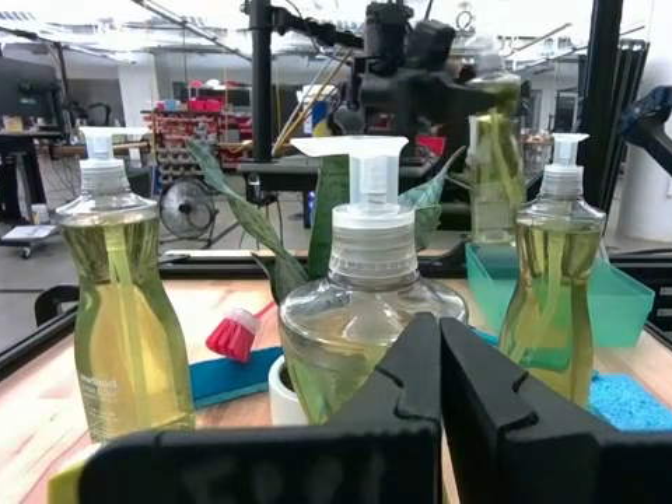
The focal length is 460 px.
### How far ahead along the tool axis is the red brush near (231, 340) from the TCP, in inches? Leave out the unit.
11.8

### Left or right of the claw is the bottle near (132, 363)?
left

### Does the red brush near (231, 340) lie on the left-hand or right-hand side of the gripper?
left

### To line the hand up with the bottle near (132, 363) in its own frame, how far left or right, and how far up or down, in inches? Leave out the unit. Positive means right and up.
[-8.0, -5.0]

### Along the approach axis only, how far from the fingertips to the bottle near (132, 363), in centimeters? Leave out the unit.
18.0

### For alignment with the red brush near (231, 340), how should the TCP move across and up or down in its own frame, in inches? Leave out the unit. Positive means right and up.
[-7.1, -7.0]

